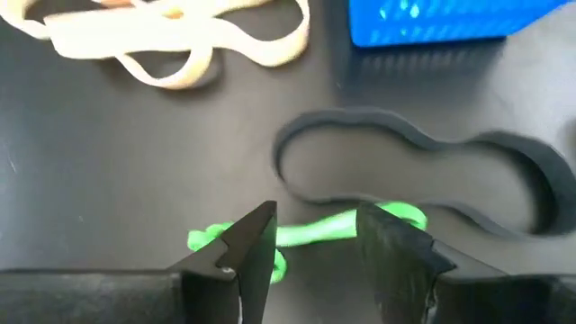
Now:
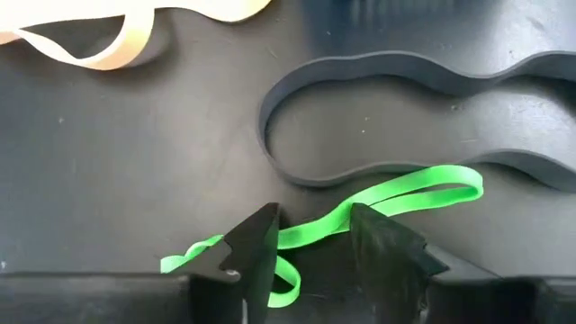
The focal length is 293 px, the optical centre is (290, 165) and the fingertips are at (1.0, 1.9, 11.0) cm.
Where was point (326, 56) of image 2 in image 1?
[333, 106]
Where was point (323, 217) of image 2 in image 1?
[311, 225]
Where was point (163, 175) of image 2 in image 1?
[194, 175]
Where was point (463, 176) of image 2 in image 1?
[411, 214]
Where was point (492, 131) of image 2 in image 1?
[449, 183]
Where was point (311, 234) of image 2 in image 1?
[301, 237]
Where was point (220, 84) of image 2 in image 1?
[252, 111]
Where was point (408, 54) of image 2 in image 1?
[395, 115]
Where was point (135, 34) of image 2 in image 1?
[196, 65]
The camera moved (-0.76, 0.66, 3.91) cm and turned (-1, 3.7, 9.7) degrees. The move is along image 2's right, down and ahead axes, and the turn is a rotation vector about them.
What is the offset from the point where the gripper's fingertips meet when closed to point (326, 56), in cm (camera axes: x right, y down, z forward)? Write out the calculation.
Match in image 1: (333, 106)
Lens distortion: small
Corrected for the turn = (333, 106) rotated by (1, -3.7, -9.7) degrees = (303, 96)
Disparity in y = 96 - 56 = 40 px
Pixels from centre = 96 - 165 = -69 px
Depth = (focal length · move down - pixels from centre · move ahead) / disparity = (293 · 0.66 - (-69) · 3.91) / 40 = (193.38 - (-269.79)) / 40 = 463.17 / 40 = 11.6 cm
Right of the camera = (x - centre x) · depth / focal length = (326 - 290) · 11.6 / 293 = 1.4 cm
Down from the camera = (y - centre y) · depth / focal length = (56 - 165) · 11.6 / 293 = -4.3 cm
Offset = (right, down, depth) - fingertips = (1.4, -4.3, 11.6) - (1.0, 1.9, 11.0) = (0.4, -6.2, 0.6) cm
Between the fingers? no
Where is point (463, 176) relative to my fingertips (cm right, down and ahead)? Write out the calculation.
Match in image 1: (411, 214)
Lens distortion: small
Corrected for the turn = (411, 214) rotated by (1, -3.7, -9.7) degrees = (395, 189)
Disparity in x = 395 - 463 = -68 px
Pixels from centre = 395 - 290 = 105 px
Depth = (focal length · move right - pixels from centre · move ahead) / disparity = (293 · (-0.76) - 105 · 3.91) / (-68) = (-222.68 - 410.55) / (-68) = -633.23 / (-68) = 9.3 cm
Right of the camera = (x - centre x) · depth / focal length = (463 - 290) · 9.3 / 293 = 5.5 cm
Down from the camera = (y - centre y) · depth / focal length = (176 - 165) · 9.3 / 293 = 0.3 cm
Offset = (right, down, depth) - fingertips = (5.5, 0.3, 9.3) - (1.0, 1.9, 11.0) = (4.5, -1.6, -1.7) cm
Between the fingers? no
